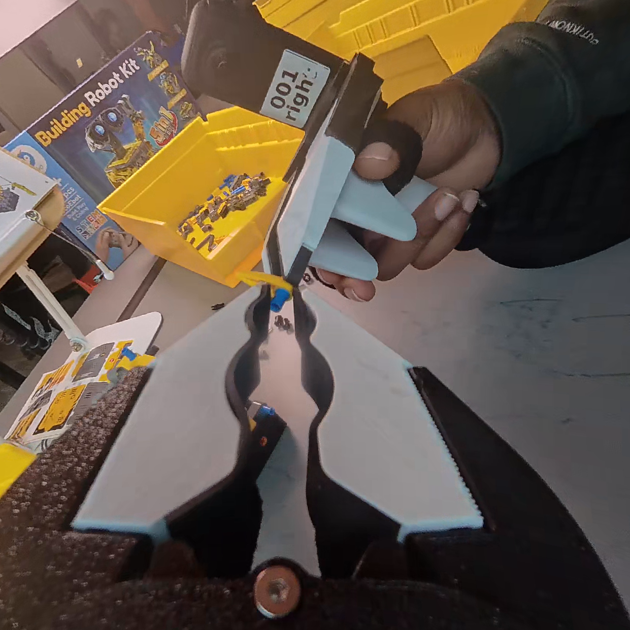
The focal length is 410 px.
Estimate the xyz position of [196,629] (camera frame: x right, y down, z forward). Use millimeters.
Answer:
(-14, 37, 46)

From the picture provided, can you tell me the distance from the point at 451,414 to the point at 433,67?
0.382 m

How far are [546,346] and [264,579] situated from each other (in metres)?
0.227

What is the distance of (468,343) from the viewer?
259 millimetres

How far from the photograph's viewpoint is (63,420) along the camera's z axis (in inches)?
15.89

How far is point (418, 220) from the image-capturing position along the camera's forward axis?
22.9cm

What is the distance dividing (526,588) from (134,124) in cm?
76.3

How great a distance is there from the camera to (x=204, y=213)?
616 mm

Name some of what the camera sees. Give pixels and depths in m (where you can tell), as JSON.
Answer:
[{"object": "stand", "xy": [51, 307], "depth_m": 0.453}, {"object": "yellow parts bin", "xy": [201, 187], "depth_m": 0.657}, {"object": "grey table", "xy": [593, 372], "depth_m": 0.213}, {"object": "kit box", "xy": [113, 107], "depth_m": 0.632}, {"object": "small blue pin", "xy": [278, 301]}]

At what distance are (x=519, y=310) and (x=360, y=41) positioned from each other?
52.6 centimetres

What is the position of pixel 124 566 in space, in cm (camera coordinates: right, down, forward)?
(-2.7, 3.6, 5.5)

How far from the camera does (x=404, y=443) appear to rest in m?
0.078

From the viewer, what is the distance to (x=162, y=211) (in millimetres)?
629

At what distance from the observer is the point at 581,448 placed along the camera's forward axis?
0.634 ft

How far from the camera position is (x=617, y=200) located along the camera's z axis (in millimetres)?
255
